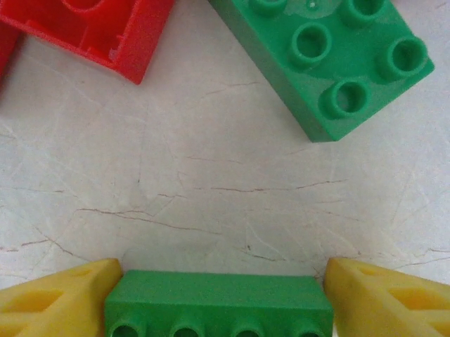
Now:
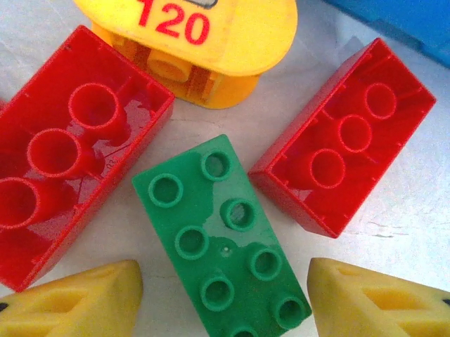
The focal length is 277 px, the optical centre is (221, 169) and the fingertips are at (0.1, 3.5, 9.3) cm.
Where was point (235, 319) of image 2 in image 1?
[336, 76]
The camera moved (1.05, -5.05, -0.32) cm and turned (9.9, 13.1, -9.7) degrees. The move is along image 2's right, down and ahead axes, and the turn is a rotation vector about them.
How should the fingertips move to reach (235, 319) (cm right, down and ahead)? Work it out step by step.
Same point in image 1: (336, 76)
Lens distortion: small
With the camera's turn undone = (336, 76) rotated by (-9.9, -13.1, 9.7) degrees = (273, 144)
Shift in y = 144 − 319 = -175 px
Pixels from centre = 144 − 169 = -25 px
Depth = (focal length × move down − pixels from centre × move ahead) ÷ shift = (277 × (-5.05) − (-25) × (-0.32)) ÷ (-175) = (-1398.85 − 8) ÷ (-175) = -1406.85 ÷ (-175) = 8.0 cm
Right of the camera = (x − centre x) × depth ÷ focal length = (235 − 221) × 8.0 ÷ 277 = 0.4 cm
Down from the camera = (y − centre y) × depth ÷ focal length = (319 − 169) × 8.0 ÷ 277 = 4.3 cm
Offset = (right, down, depth) − fingertips = (0.4, 4.3, 8.0) − (0.1, 3.5, 9.3) = (0.3, 0.8, -1.3) cm
Would the fingertips close on that exact spot? yes
